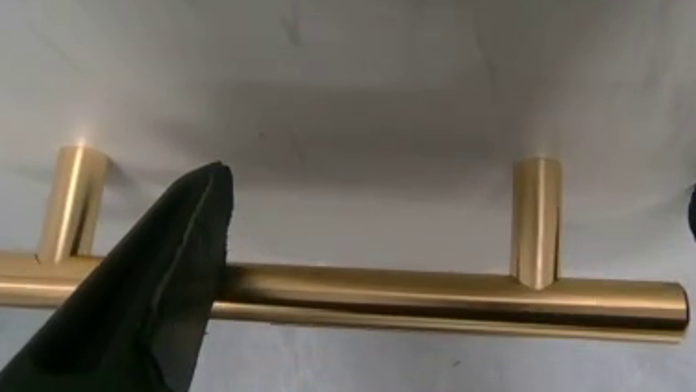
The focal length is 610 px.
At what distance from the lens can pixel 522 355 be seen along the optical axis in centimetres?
49.1

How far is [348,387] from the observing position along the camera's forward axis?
509 mm

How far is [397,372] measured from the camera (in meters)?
0.51

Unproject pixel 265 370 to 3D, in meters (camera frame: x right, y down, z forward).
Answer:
(-0.069, 0.150, 0.525)

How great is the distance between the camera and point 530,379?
1.592 feet

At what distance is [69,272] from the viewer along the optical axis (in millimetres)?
147

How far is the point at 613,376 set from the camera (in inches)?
18.70

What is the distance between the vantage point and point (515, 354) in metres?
0.49

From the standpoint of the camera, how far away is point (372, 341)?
20.29 inches

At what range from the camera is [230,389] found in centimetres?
52.6
